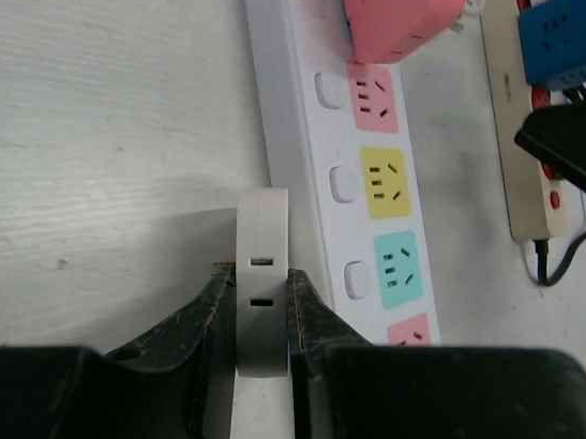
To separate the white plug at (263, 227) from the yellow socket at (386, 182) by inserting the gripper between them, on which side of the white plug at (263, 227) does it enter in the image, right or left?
right
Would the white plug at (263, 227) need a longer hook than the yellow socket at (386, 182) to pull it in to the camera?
no
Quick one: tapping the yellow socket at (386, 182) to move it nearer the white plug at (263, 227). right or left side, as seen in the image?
right
